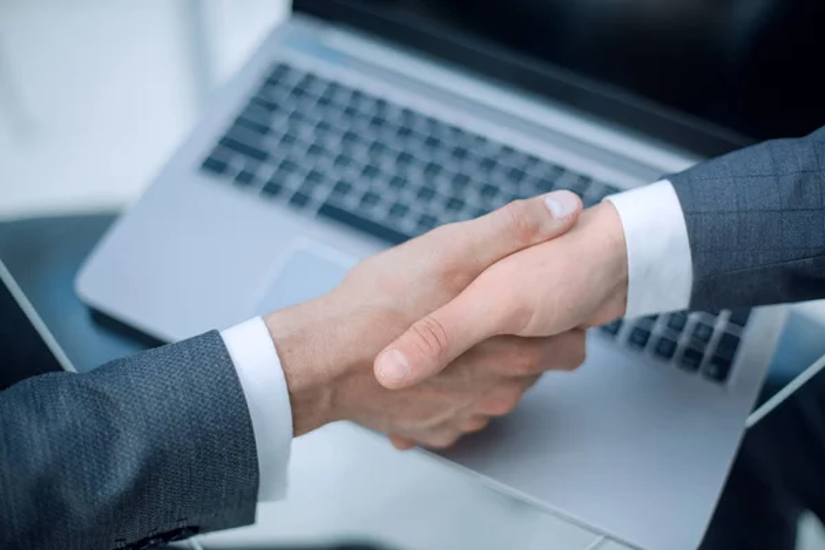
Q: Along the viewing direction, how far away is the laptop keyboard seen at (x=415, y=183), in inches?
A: 25.1
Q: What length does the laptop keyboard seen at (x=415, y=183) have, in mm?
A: 260
